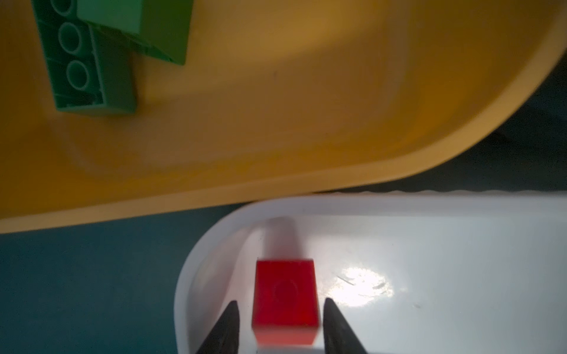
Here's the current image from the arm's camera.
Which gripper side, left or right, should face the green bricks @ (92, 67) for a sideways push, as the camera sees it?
left
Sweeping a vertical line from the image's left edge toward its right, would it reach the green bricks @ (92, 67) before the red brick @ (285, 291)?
yes
